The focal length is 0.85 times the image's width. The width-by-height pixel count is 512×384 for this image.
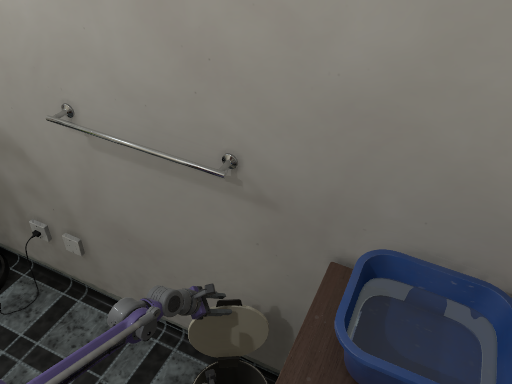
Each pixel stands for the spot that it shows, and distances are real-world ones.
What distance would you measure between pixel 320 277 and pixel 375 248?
0.222 m

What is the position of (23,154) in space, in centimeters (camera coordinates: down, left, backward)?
(-13.9, 86.0, -162.7)

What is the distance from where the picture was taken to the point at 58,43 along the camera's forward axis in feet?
4.060

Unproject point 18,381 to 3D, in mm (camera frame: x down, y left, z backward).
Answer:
(726, 910, -1685)

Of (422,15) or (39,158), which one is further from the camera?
(39,158)

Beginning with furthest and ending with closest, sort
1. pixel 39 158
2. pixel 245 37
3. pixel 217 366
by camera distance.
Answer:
pixel 39 158 > pixel 217 366 > pixel 245 37

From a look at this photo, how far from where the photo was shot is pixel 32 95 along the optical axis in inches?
55.68

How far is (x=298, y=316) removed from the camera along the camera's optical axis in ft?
4.798

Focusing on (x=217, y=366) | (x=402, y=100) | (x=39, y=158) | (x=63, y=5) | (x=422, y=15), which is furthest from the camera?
(x=39, y=158)

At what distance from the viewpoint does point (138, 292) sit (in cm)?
183.5

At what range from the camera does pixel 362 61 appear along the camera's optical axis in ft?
2.953

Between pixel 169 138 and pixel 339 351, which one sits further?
pixel 169 138

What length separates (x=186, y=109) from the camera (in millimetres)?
1172

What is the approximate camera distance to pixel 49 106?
55.45 inches

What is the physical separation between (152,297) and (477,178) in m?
0.792

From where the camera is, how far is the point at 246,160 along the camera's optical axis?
3.875 ft

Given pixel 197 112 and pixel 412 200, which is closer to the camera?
pixel 412 200

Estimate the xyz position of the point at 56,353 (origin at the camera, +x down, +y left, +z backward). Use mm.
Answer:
(655, 809, -1783)

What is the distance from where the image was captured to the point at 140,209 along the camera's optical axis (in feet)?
4.944

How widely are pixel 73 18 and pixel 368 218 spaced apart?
36.70 inches

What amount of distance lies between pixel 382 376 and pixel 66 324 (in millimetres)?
1488

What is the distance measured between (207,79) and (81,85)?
0.443 meters

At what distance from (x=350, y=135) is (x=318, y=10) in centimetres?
28.1
